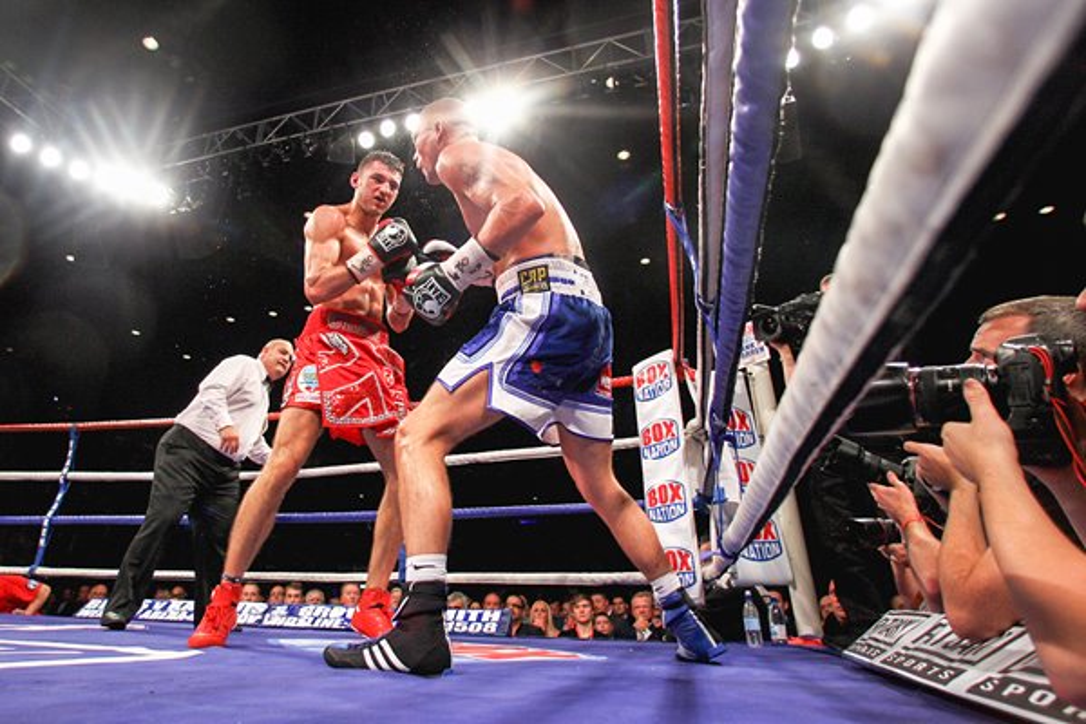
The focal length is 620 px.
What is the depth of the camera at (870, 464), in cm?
155.1
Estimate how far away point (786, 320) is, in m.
1.370
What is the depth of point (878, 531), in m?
1.781
